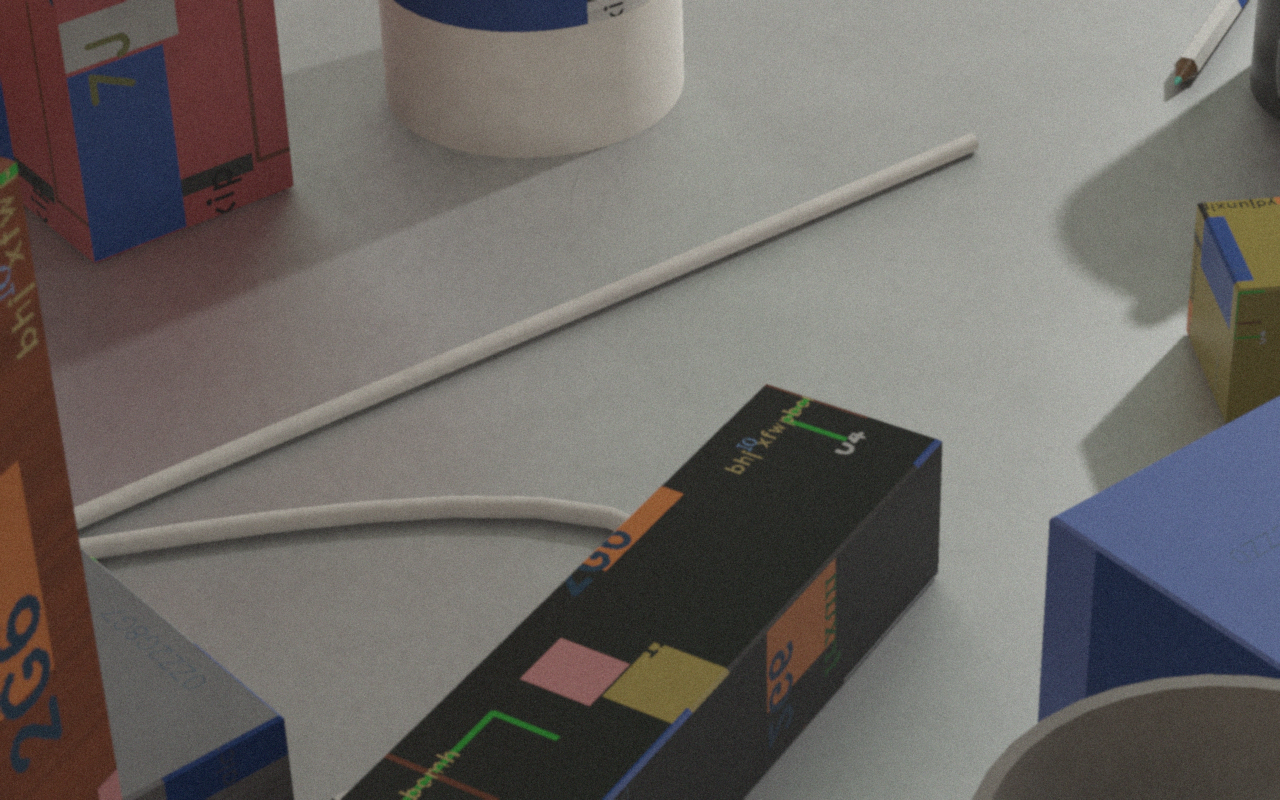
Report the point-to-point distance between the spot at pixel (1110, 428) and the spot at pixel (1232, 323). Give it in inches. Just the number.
1.6
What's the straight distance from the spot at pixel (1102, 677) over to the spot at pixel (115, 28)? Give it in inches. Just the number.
13.1
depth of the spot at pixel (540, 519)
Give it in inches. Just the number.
29.1
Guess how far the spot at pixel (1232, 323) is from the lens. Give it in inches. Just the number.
29.4
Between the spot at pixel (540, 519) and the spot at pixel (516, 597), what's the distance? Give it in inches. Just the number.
1.2
